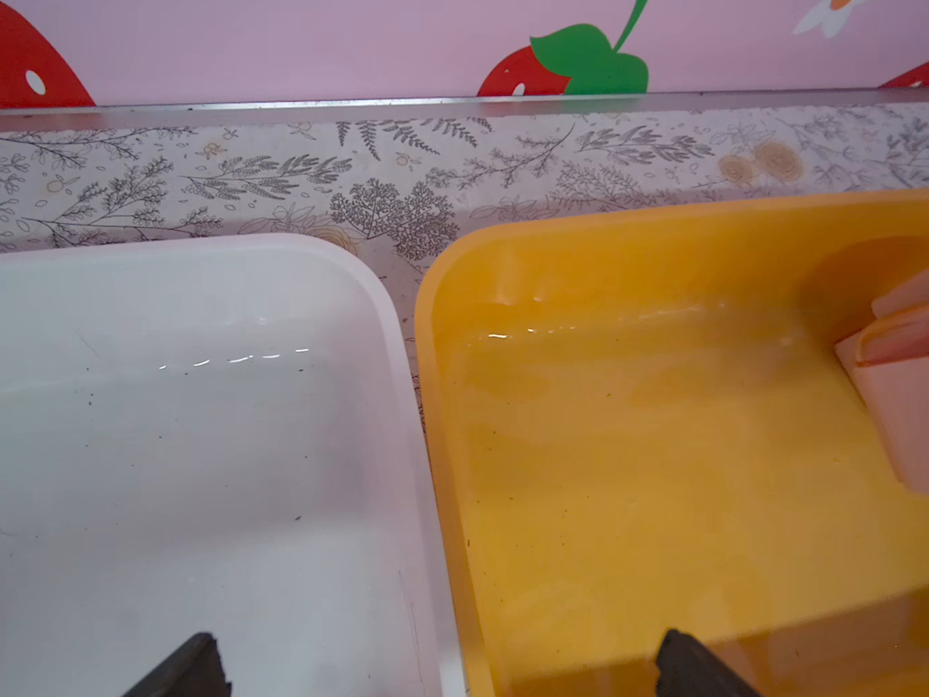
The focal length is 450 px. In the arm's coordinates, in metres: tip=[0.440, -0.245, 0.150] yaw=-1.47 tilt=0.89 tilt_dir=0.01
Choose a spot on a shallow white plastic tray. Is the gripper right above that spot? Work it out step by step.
Shallow white plastic tray: pixel (92, 462)
Where the gripper would land: (426, 630)
Offset right in the image: about -0.162 m
Offset up in the image: about 0.069 m
Image right, in the arm's axes = (cos(yaw), sin(yaw)) = (cos(-1.47), sin(-1.47)) = (0.101, -0.995)
Image up, in the arm's axes = (-sin(yaw), cos(yaw)) = (0.995, 0.101)
Move = offset right * image right + offset up * image up = -0.162 * (0.101, -0.995) + 0.069 * (0.995, 0.101) = (0.052, 0.168) m
Goal = tip + move = (0.440, -0.245) + (0.052, 0.168) = (0.492, -0.077) m
Distance to move = sqrt(0.052^2 + 0.168^2) = 0.176 m
Lined up (within 0.02 m)? 0.176 >= 0.02, so no
